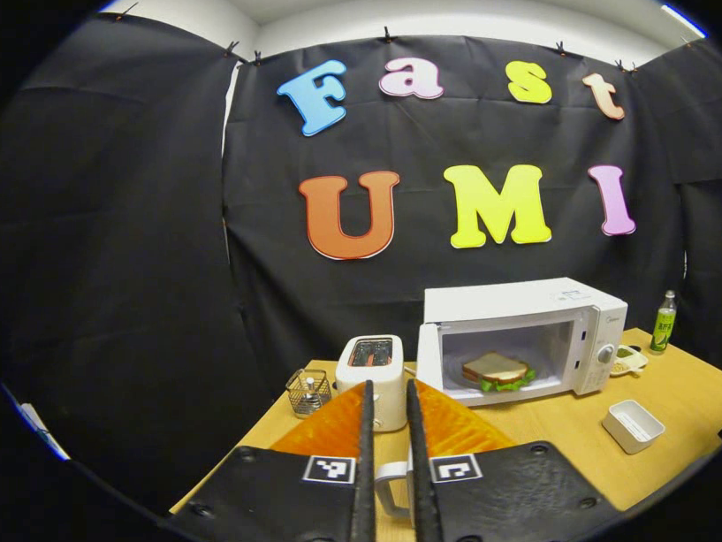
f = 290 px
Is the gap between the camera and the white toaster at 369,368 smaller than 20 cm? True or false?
False.
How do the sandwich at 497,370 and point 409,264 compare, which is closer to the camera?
It looks like the sandwich at 497,370 is nearer.
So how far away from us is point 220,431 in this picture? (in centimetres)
Looks like 66.5 cm.
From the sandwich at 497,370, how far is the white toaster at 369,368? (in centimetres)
roughly 25.8 cm
